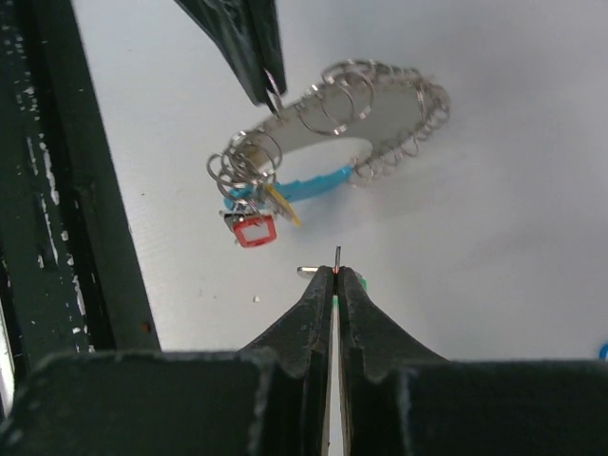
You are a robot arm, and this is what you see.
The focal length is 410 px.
Pixel [519, 71] is how far from the camera, in centimeters?
Answer:
33.0 cm
Please determine how far apart pixel [272, 395] and pixel [51, 223] are. I need it in centimeters.
Answer:
31.5 cm
Could you check if pixel [437, 247] is closer to the camera than 40 cm? Return a boolean.
Answer:
True
Give the depth of pixel [99, 349] relative to the camera. I need it in centimeters.
Answer:
28.6 cm
In terms of distance to the camera, which is greater: pixel [447, 120] or pixel [272, 395]?
Answer:
Pixel [447, 120]
What's the range from the camera to pixel [51, 223], in centimeters?
Answer:
29.7 cm
Quick sanity check: pixel [46, 57] more than 50 cm out from the camera? Return a boolean.
Answer:
False
